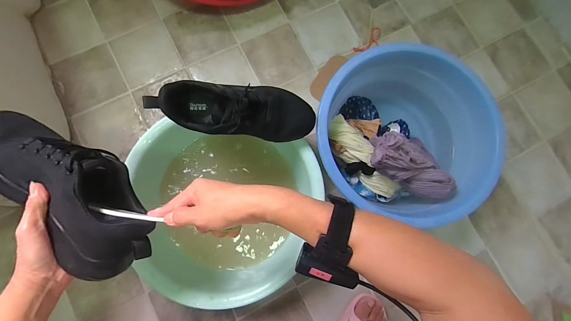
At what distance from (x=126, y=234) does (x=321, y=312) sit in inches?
18.68

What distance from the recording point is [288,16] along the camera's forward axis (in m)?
0.707

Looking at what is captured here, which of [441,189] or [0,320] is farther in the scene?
[441,189]

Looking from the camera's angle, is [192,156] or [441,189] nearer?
[441,189]

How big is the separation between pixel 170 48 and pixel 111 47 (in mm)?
146

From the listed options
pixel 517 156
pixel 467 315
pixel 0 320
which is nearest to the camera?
pixel 467 315

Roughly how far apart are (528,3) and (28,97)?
4.390 ft

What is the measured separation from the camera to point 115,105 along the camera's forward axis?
0.652m

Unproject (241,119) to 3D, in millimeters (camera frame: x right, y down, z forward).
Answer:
(-73, -67, 426)

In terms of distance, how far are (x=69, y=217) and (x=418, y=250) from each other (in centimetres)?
39.2

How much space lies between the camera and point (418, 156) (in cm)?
47.6

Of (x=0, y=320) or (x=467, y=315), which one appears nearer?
(x=467, y=315)

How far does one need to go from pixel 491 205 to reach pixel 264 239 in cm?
57.6

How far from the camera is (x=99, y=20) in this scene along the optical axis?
67.0 centimetres

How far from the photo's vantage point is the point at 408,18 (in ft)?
2.374

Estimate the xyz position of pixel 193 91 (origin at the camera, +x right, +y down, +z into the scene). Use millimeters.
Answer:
(-174, -130, 488)

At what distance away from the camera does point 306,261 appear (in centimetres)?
29.4

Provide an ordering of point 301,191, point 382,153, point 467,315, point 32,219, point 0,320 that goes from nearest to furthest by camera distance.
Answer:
point 467,315, point 0,320, point 32,219, point 382,153, point 301,191

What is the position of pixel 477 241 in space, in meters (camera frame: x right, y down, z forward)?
(0.483, 0.205, 0.649)

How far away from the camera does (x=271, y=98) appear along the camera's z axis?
459 mm

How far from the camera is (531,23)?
762 millimetres

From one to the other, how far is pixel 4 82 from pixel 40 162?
0.364 metres

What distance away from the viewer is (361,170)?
55.1 centimetres
